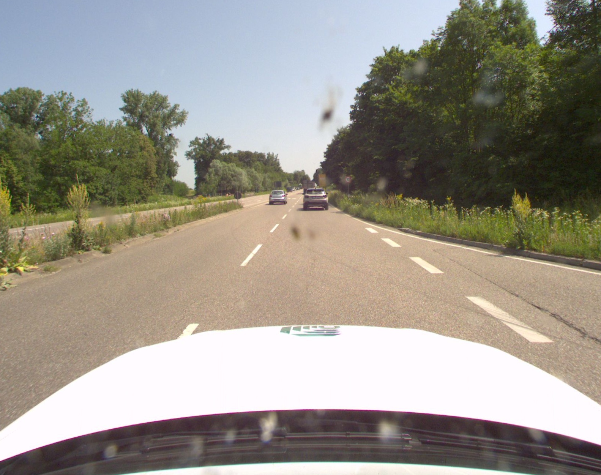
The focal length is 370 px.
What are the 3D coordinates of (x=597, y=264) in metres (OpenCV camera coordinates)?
(5.51, 0.47, 6.91)

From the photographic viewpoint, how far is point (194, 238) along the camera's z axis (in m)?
12.0

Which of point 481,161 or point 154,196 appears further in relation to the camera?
point 154,196

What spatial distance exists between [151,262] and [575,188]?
16551mm

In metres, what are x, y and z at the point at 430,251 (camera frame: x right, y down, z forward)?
(3.13, 0.30, 8.94)

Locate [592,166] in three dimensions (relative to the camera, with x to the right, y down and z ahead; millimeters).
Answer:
(12328, -2946, 15147)

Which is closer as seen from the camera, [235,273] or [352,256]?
[235,273]

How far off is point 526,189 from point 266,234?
1237 cm

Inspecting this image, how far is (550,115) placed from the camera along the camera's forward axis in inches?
639

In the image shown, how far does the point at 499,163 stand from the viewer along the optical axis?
59.0 ft

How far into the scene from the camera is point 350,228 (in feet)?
46.6

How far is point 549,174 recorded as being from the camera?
1610cm

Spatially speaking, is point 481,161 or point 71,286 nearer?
point 71,286

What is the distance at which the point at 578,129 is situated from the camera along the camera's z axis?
15.9 meters

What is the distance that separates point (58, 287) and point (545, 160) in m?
18.7

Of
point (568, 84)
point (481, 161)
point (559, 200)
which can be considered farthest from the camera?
point (481, 161)

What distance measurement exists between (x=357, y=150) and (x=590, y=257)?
2789cm

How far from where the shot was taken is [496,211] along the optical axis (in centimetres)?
991

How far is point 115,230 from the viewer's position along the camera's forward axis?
1019 centimetres

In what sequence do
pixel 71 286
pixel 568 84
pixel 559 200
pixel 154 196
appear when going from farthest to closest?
pixel 154 196
pixel 559 200
pixel 568 84
pixel 71 286

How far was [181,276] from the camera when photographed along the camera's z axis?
675 centimetres

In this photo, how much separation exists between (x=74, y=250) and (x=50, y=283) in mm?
2274

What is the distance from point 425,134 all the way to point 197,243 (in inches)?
752
